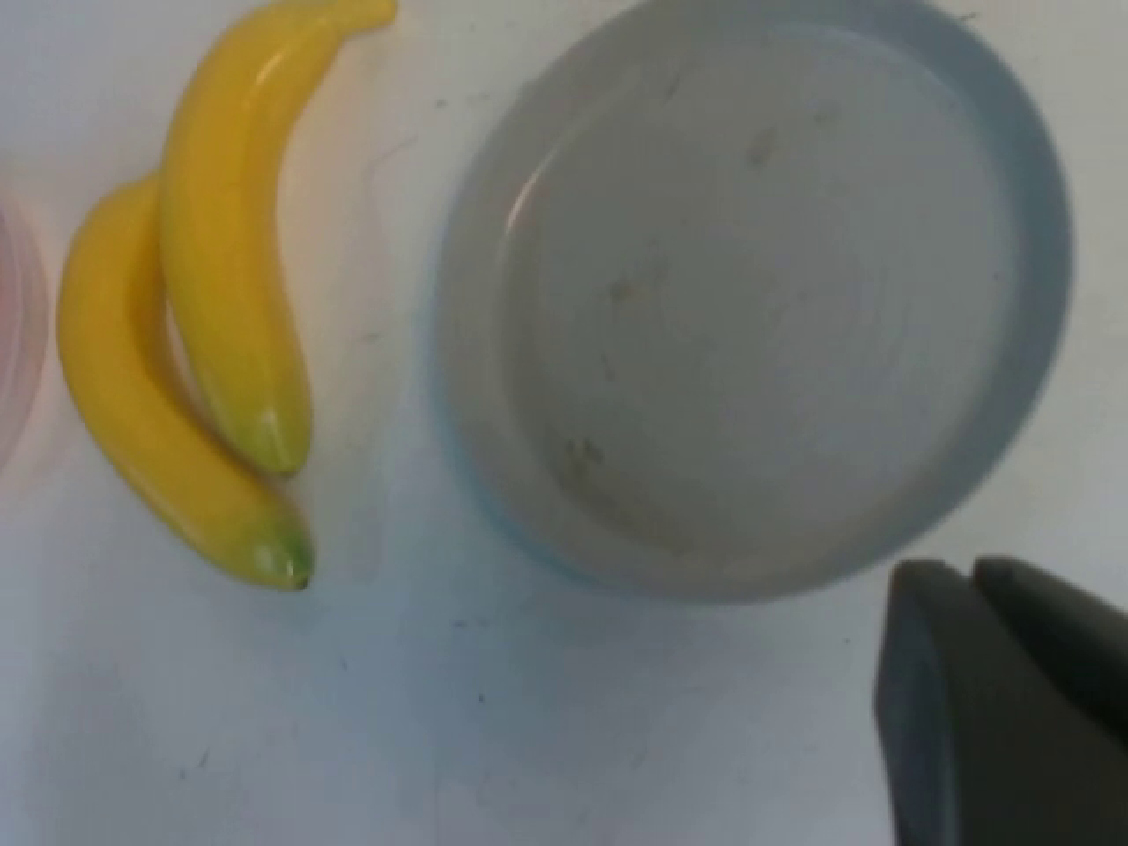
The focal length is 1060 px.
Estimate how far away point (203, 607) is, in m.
0.385
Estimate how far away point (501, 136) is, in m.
0.359
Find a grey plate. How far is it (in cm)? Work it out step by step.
Location: (760, 282)
Endpoints: (434, 301), (1067, 301)
Apparent size = 1067 - 434 = 633 px
Actual size: about 19.3 cm
Distance from the camera = focal length * actual size / apparent size = 1060 * 19.3 / 633 = 32.3 cm
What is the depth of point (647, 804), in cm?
30.5
